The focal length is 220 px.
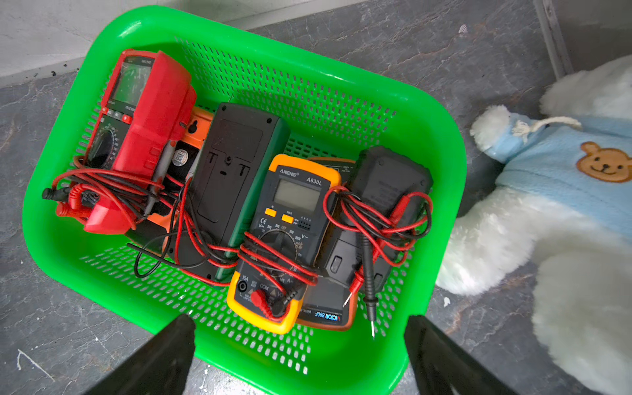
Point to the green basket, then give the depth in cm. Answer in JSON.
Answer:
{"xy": [359, 355], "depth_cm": 19.8}

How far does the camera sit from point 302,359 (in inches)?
8.05

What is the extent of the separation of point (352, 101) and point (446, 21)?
21.5 cm

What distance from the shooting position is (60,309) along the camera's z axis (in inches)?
11.75

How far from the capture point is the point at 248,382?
0.18 metres

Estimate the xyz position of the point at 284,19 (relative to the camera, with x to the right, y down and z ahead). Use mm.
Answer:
(-29, -238, 317)

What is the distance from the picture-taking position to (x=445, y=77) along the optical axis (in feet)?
0.95

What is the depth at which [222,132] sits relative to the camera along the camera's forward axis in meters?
0.23

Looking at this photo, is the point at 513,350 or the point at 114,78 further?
the point at 513,350

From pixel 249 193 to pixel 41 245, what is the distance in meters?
0.20

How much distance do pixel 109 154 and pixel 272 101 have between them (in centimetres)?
16.9

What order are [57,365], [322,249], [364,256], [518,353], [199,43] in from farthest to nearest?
[57,365], [518,353], [199,43], [322,249], [364,256]

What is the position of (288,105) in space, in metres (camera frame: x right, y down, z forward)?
(-0.019, -0.100, 0.257)

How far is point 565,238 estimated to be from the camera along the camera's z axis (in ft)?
0.65

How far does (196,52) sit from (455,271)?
0.33 metres

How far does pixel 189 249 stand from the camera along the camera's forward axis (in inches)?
8.49

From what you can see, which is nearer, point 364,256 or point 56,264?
point 364,256

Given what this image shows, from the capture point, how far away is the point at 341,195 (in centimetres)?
19.1
